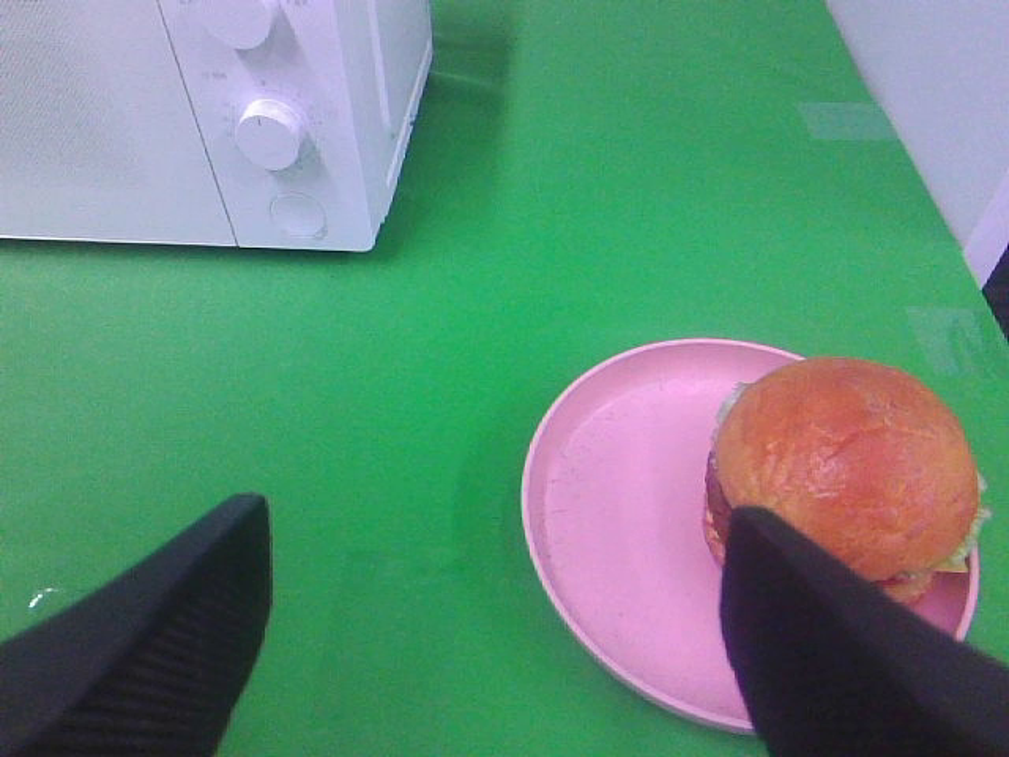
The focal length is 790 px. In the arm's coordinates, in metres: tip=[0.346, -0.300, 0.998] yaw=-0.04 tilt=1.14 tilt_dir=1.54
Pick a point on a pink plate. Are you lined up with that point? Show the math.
Pink plate: at (631, 505)
Spot straight below the gripper: below the image
Error right in the image: about 0.067 m
Error up in the image: about 0.166 m
Image right, in the arm's axes = (cos(yaw), sin(yaw)) = (cos(-0.04), sin(-0.04)) = (0.999, -0.040)
Image up, in the arm's axes = (-sin(yaw), cos(yaw)) = (0.040, 0.999)
Move = error right * image right + error up * image up = 0.067 * (0.999, -0.040) + 0.166 * (0.040, 0.999) = (0.074, 0.163) m
Target = tip + move = (0.346, -0.300) + (0.074, 0.163) = (0.420, -0.137) m
Length of the move = sqrt(0.074^2 + 0.163^2) = 0.179 m
Lined up (within 0.02 m)? 0.179 >= 0.02, so no
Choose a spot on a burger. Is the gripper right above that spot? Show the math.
Burger: at (847, 461)
Spot straight below the gripper: below the image
Error right in the image: about 0.127 m
Error up in the image: about 0.111 m
Image right, in the arm's axes = (cos(yaw), sin(yaw)) = (cos(-0.04), sin(-0.04)) = (0.999, -0.040)
Image up, in the arm's axes = (-sin(yaw), cos(yaw)) = (0.040, 0.999)
Move = error right * image right + error up * image up = 0.127 * (0.999, -0.040) + 0.111 * (0.040, 0.999) = (0.131, 0.106) m
Target = tip + move = (0.346, -0.300) + (0.131, 0.106) = (0.477, -0.194) m
Length of the move = sqrt(0.131^2 + 0.106^2) = 0.169 m
Lined up (within 0.02 m)? 0.169 >= 0.02, so no
